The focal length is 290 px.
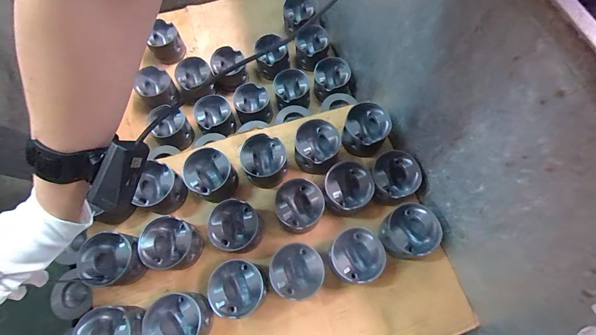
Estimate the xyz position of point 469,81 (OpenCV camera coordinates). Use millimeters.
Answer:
(219, -109, 371)

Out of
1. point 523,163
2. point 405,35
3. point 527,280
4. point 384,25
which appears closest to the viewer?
point 523,163

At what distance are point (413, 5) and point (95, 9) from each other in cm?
41.7

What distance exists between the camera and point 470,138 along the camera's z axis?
39.9cm

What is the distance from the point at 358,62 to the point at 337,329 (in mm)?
559

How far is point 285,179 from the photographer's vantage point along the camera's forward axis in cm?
59.6

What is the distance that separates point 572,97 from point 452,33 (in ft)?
0.537

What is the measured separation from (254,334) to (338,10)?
0.719 meters

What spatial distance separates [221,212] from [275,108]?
1.130 feet

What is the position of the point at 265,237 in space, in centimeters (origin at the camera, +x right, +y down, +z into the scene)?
(-6.2, 13.5, 55.9)

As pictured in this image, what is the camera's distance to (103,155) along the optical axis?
0.269 meters

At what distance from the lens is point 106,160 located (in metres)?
0.266

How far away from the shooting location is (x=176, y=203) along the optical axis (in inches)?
22.08

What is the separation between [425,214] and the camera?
50.7 cm

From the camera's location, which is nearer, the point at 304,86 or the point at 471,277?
the point at 471,277

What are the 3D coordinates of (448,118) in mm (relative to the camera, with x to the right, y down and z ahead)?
(223, -72, 432)

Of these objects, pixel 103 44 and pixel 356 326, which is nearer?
pixel 103 44

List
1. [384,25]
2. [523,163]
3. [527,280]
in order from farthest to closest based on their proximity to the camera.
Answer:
[384,25], [527,280], [523,163]

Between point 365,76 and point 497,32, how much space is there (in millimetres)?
364

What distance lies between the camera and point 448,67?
40.2 centimetres

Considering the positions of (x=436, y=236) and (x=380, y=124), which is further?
(x=380, y=124)

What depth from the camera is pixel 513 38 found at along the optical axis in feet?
0.981

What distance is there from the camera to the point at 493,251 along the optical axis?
1.370 ft
